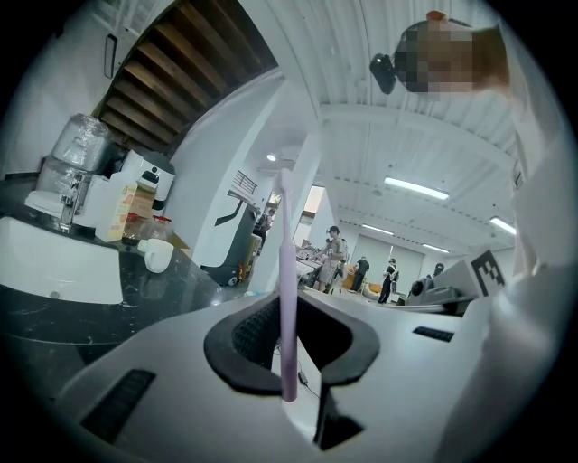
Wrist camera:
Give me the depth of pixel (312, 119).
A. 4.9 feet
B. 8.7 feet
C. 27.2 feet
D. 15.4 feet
A
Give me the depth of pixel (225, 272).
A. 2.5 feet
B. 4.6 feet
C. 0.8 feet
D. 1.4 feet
B
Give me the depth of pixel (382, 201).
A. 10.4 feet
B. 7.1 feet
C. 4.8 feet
A
